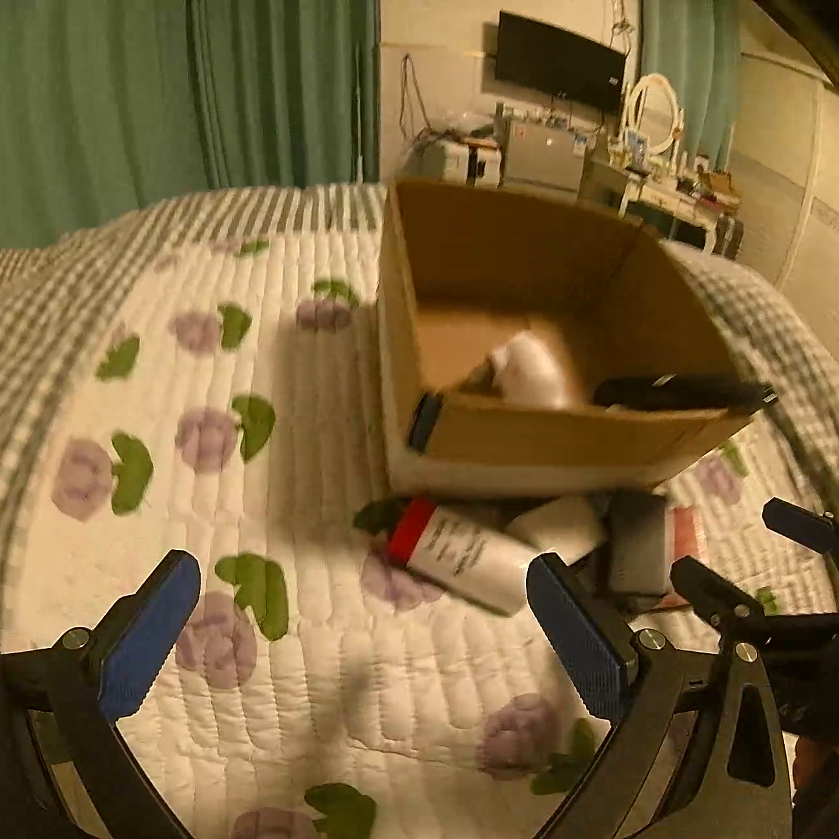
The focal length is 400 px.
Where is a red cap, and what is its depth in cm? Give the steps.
Location: (418, 511)
Edges: (392, 562), (426, 497)
Size in the image = √((426 - 392)² + (562 - 497)²) = 73 px
Actual size ≈ 3.7 cm
Distance from the camera = focal length × actual size / size in the image = 400 × 3.7 / 73 = 20.3 cm
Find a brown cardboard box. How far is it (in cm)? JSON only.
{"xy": [475, 266], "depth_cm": 28.3}
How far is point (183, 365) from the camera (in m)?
0.250
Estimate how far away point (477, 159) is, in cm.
130.2
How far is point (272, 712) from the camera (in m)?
0.141
